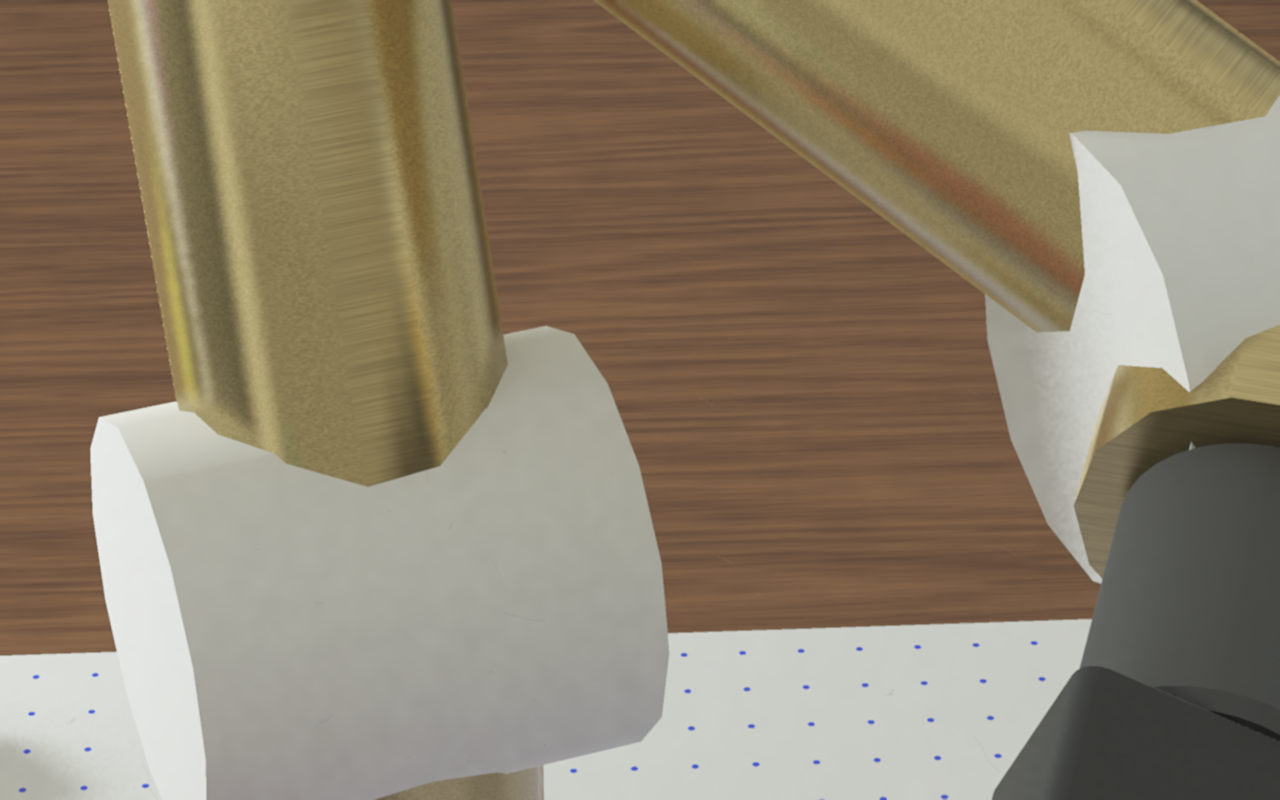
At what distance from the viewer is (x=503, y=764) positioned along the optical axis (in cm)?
95.5

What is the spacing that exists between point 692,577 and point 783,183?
48.1 cm

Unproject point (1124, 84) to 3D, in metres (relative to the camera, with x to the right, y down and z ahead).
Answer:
(0.103, -0.067, 0.853)

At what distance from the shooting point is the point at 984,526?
2529mm

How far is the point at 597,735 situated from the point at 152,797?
0.805 feet

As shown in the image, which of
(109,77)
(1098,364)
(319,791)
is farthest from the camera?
(109,77)

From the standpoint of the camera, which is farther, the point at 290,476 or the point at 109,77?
the point at 109,77

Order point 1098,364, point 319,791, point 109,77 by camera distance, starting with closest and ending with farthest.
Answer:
point 1098,364 < point 319,791 < point 109,77

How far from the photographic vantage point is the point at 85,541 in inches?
99.14

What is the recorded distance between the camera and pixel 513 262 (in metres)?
2.791

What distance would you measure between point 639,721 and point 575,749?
0.019m

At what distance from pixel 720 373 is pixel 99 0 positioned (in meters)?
0.710

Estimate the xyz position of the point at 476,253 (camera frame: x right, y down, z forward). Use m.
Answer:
(-0.038, -0.034, 0.935)

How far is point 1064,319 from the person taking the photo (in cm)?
87.2

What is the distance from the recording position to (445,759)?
3.074 ft

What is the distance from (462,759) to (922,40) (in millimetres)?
209

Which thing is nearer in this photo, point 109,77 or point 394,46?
point 394,46

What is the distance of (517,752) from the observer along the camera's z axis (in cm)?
94.6

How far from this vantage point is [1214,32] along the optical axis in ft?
2.853

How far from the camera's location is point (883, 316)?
2732 millimetres

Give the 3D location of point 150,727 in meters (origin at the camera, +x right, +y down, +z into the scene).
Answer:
(-0.119, 0.080, 0.970)

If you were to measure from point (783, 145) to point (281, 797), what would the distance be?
2027 millimetres
